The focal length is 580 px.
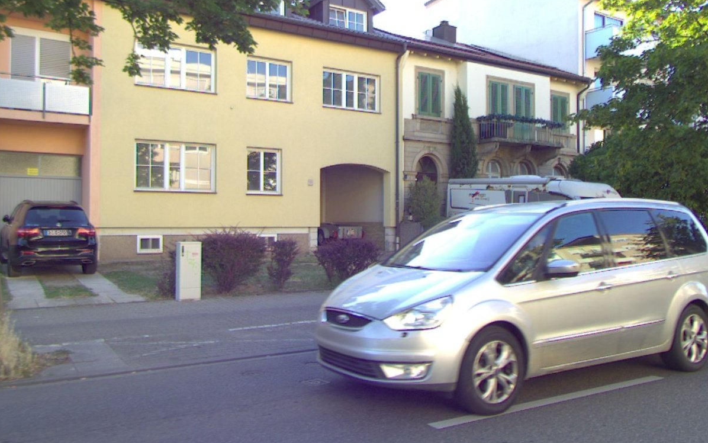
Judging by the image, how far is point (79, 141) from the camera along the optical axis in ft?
56.6

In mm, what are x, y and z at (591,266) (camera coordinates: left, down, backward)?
(-2069, 375, -5263)

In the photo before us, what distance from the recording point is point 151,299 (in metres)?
9.91

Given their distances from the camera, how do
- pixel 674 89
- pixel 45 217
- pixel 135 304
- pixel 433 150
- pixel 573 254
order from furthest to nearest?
1. pixel 433 150
2. pixel 674 89
3. pixel 45 217
4. pixel 135 304
5. pixel 573 254

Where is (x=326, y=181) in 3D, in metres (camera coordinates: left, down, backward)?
(1.29, -1.78, -26.77)

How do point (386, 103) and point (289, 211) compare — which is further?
point (386, 103)

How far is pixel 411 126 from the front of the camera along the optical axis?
76.0 feet

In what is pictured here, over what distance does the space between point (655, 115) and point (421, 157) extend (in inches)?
484

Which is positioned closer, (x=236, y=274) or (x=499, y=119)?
(x=236, y=274)

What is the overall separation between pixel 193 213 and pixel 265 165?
120 inches

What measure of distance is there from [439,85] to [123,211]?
44.4 ft

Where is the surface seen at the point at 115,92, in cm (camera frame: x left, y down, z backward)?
(708, -367, -1672)

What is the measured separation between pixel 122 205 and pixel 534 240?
565 inches

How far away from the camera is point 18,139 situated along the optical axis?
16.3 m

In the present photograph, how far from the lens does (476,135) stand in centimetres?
2404

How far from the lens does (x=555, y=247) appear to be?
5.79 m

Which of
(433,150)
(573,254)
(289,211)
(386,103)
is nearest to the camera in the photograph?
(573,254)

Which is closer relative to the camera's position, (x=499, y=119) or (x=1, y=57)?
(x=1, y=57)

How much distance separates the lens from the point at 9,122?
1618cm

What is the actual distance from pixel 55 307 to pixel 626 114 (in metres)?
12.9

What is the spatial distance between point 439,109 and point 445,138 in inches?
45.2

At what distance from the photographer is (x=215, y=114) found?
18473 mm

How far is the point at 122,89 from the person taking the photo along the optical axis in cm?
1686
